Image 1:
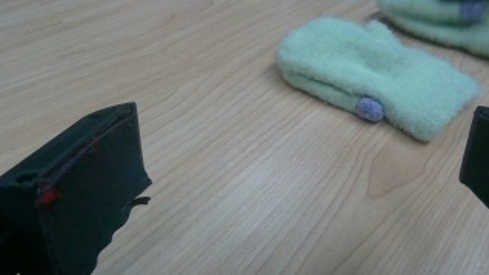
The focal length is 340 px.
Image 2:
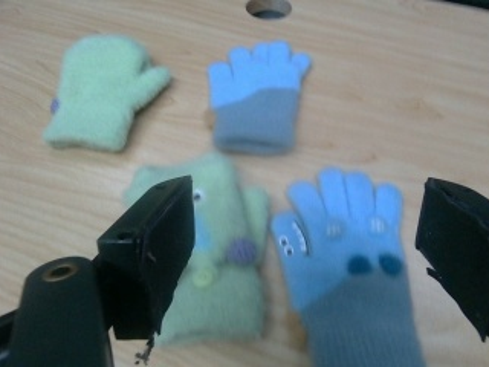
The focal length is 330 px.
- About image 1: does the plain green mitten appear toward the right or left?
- Right
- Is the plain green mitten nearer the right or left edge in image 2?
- Left
